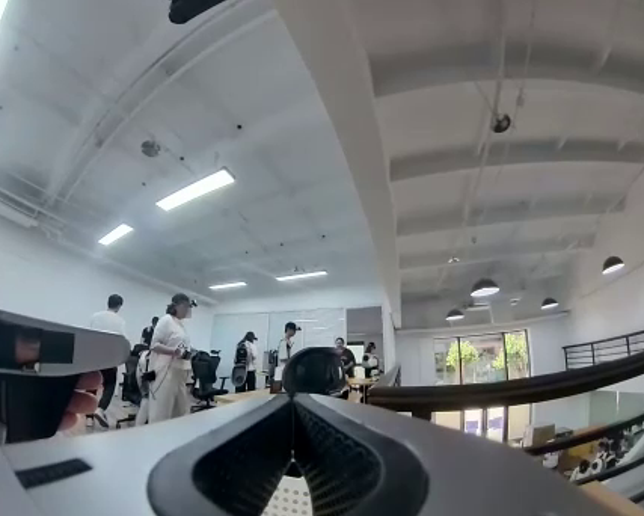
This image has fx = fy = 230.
Prompt: Give me the depth of the spot at [442, 362]. Give it in m. Number only.
Response: 6.45

Prompt: Say the depth of the spot at [445, 103]. Give it in m. Number only.
Response: 2.55

Prompt: Need depth of the spot at [294, 311] from the camera. Give it in m. Number only.
Response: 6.19

Prompt: How far from the spot at [294, 311] is the spot at [445, 103] (m)? Number only.
Response: 5.56

Prompt: Which has more distance from the camera: the spot at [228, 129] or the spot at [210, 290]?
Response: spot at [210, 290]

Prompt: Depth of the spot at [382, 82] from the viewer (m)? Number only.
Response: 2.25

